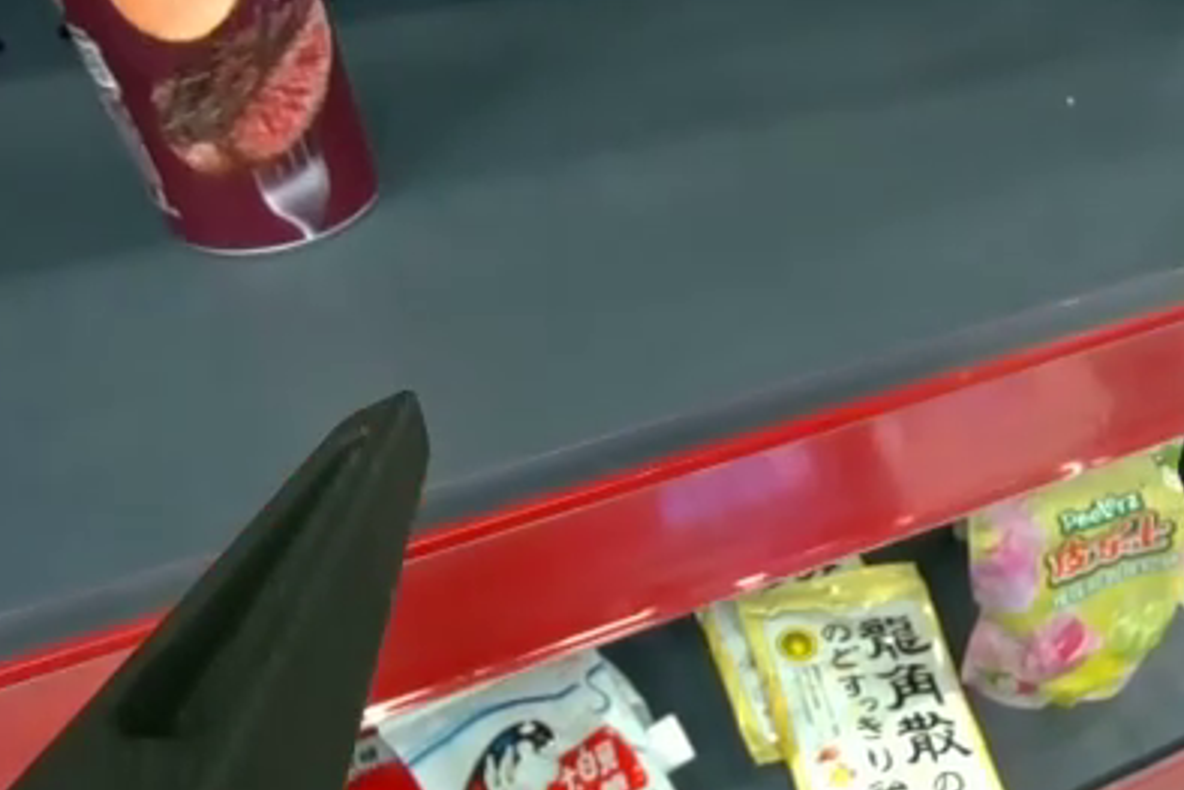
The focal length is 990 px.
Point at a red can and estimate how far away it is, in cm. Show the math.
Location: (199, 79)
Edge pixels: (105, 104), (335, 35)
Size in pixels = √((335 − 105)² + (104 − 35)²) = 240 px
True size ≈ 6.7 cm
Distance from the camera = focal length × true size / size in pixels = 990 × 6.7 / 240 = 27.6 cm
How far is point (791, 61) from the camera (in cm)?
38.4
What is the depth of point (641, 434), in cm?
23.5
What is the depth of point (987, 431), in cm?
26.2
